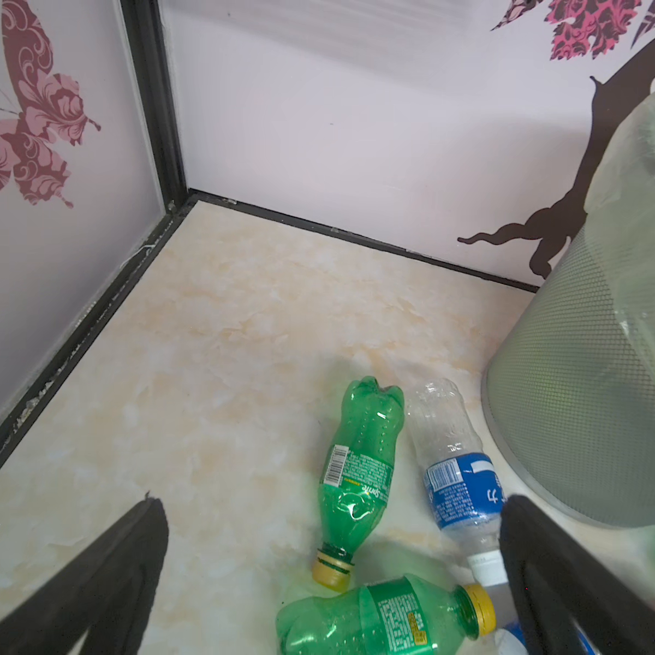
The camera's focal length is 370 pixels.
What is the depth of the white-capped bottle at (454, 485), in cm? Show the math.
Real span ≈ 6.0 cm
Edge pixels: (428, 494), (495, 473)
Span in the image = √((495 - 428)² + (494 - 473)²) = 70 px
Distance from the camera = focal length · real span / span in the image = 370 · 6.0 / 70 = 31.7 cm
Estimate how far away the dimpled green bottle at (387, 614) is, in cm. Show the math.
Real span ≈ 16.1 cm
Edge pixels: (278, 614), (495, 614)
Span in the image = 495 - 278 = 217 px
Distance from the camera = focal length · real span / span in the image = 370 · 16.1 / 217 = 27.5 cm
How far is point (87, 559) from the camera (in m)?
0.071
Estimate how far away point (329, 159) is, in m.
0.526
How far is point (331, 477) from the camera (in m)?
0.308
